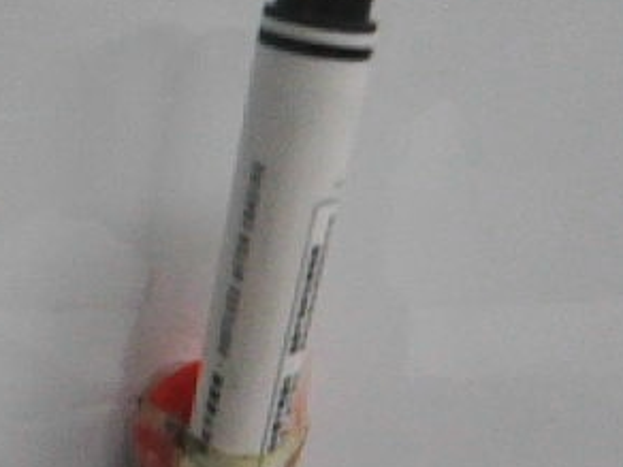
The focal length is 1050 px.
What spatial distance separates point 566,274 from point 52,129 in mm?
98

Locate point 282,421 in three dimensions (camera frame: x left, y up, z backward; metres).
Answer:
(0.004, -0.028, -0.158)

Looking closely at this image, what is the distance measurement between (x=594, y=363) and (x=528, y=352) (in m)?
0.01

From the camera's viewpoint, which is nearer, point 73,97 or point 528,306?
point 73,97

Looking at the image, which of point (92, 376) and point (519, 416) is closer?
point (92, 376)

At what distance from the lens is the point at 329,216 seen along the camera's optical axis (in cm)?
14.8

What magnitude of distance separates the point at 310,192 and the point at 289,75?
16mm

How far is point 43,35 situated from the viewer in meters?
0.15

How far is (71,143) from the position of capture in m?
0.16

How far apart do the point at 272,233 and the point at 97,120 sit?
3.7 centimetres

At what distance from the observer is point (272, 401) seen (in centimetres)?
15.4

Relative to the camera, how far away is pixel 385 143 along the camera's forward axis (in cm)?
17.8

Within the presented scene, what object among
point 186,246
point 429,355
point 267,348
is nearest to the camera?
point 267,348

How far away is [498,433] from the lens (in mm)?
207

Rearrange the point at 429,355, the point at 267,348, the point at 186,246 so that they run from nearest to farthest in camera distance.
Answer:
the point at 267,348, the point at 186,246, the point at 429,355

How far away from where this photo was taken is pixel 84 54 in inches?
6.17

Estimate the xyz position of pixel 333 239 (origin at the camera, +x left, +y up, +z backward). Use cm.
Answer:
(-0.4, -0.1, -18.1)

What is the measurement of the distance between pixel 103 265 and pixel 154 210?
0.041 feet

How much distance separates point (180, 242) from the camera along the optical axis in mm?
172

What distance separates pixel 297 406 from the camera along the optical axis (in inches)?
7.00

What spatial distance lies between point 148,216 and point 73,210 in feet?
0.04

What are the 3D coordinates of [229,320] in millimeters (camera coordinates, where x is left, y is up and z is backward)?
(12, -13, -150)

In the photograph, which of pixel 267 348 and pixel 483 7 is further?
pixel 483 7
